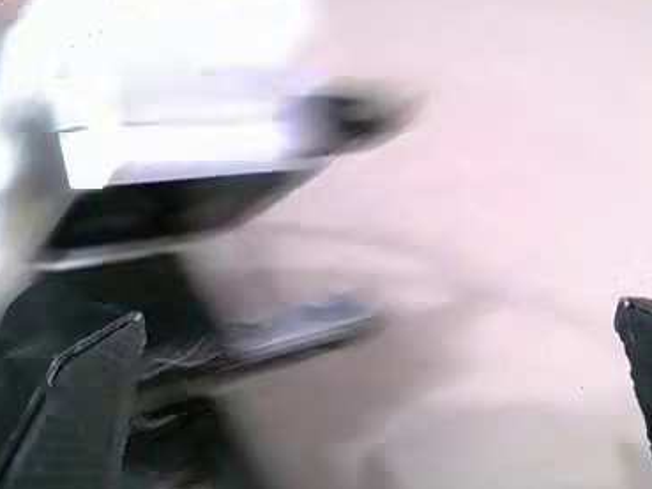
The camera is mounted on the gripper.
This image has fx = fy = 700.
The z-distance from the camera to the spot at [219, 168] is 12.1 cm.
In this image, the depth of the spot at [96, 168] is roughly 10.8 cm.
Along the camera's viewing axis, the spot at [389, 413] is 22.2 cm out.
